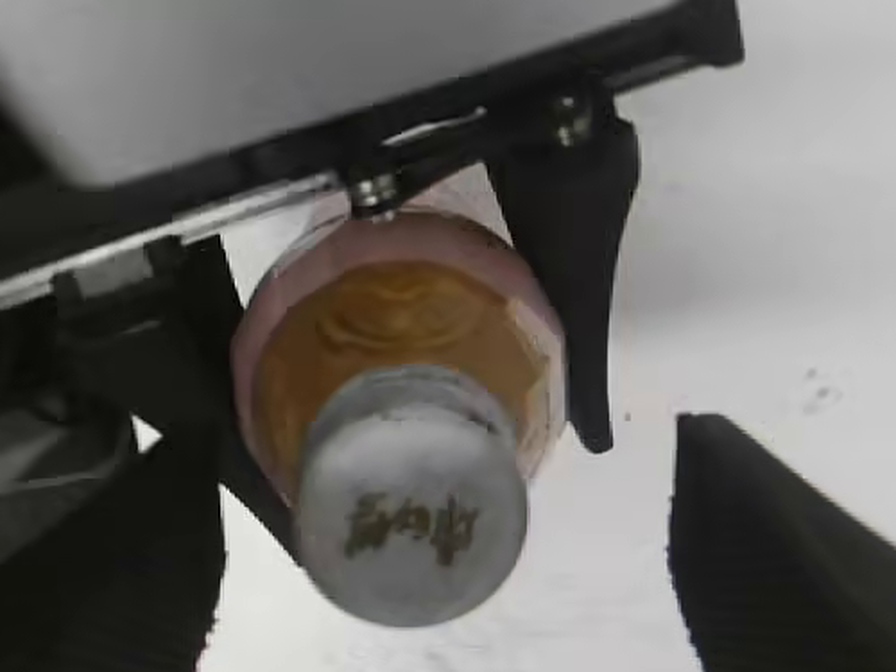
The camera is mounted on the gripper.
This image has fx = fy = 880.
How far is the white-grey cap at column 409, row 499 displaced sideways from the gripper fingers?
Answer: Left 0.6 centimetres
